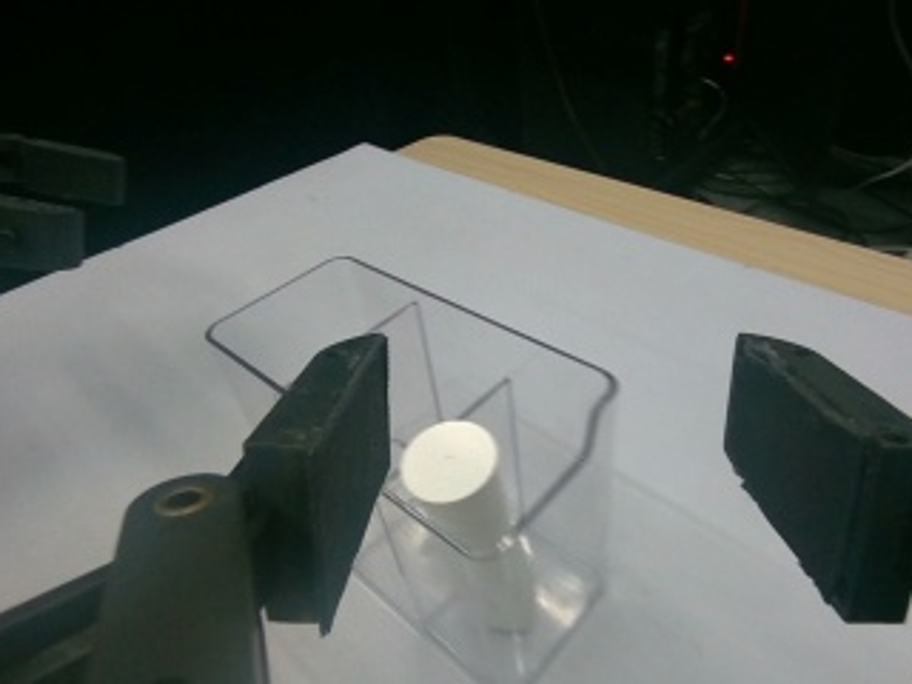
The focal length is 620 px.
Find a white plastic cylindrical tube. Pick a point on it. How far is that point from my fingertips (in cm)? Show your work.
Where the fingertips would meet: pixel (552, 377), depth ≈ 11.2 cm
White plastic cylindrical tube: pixel (451, 454), depth ≈ 16.4 cm
Forward = object depth − fingertip depth = 16.4 − 11.2 = 5.2 cm
Right of the fingertips ≈ -2.2 cm
Down from the fingertips ≈ 2.3 cm
Distance = √(forward² + right² + down²) = √(5.2² + (-2.2)² + 2.3²) = 6.1 cm
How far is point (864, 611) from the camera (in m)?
0.072
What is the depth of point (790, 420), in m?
0.082
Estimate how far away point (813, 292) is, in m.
0.358
